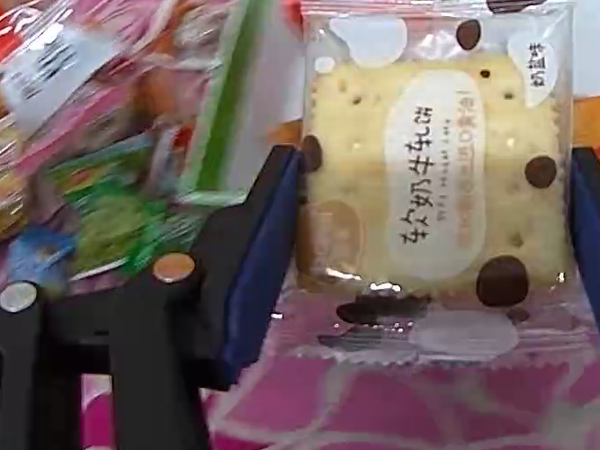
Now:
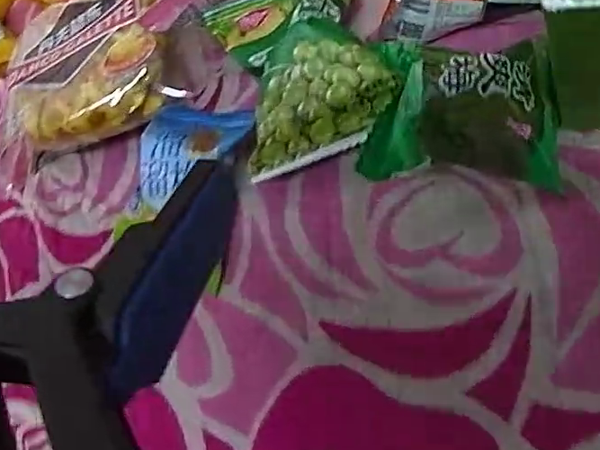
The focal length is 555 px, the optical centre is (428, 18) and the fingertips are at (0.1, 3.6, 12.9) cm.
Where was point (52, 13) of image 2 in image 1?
out of view
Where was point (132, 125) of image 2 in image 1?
[10, 234]
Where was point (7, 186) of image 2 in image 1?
out of view
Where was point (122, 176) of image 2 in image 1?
[3, 268]
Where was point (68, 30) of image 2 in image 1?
out of view
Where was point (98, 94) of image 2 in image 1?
out of view
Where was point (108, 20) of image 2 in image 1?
out of view
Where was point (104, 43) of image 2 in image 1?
out of view
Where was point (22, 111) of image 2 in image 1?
out of view
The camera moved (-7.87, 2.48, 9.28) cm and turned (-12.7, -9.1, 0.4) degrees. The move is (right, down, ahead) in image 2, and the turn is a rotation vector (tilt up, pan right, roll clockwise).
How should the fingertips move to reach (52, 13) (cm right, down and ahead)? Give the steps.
Match in image 1: out of view, so can't triangulate
Depth by eye ≈ 21.4 cm
Right of the camera ≈ -17.4 cm
Down from the camera ≈ -0.3 cm
From the fingertips = (right, down, depth) - fingertips = (-17.4, -0.3, 21.4) - (0.1, 3.6, 12.9) = (-17.5, -3.9, 8.5) cm
Between the fingers? no
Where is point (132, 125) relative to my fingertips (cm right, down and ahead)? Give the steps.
Match in image 1: (10, 234)
Lens distortion: too large to triangulate
Depth by eye ≈ 18.1 cm
Right of the camera ≈ -10.9 cm
Down from the camera ≈ 3.9 cm
From the fingertips = (right, down, depth) - fingertips = (-10.9, 3.9, 18.1) - (0.1, 3.6, 12.9) = (-11.0, 0.3, 5.2) cm
Between the fingers? no
